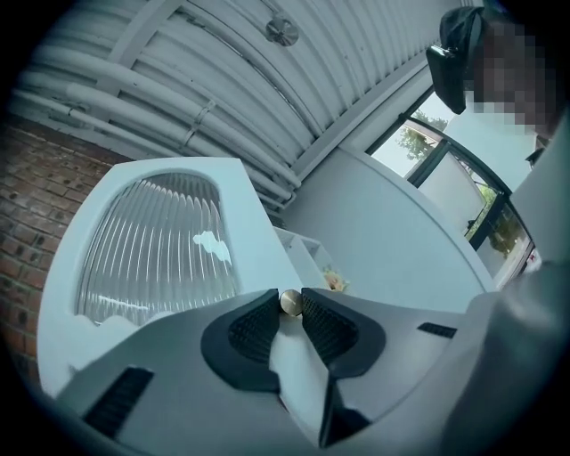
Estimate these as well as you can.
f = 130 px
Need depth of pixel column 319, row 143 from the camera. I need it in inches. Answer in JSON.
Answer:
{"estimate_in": 53.8}
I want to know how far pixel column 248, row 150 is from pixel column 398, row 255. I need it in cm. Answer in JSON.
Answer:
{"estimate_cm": 129.1}
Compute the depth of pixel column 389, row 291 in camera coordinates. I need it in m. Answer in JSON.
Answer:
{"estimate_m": 0.762}
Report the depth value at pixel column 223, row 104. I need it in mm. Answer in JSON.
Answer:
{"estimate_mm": 812}
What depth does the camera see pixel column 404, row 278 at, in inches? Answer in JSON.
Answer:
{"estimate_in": 28.6}
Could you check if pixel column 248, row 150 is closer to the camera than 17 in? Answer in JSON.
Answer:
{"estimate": false}
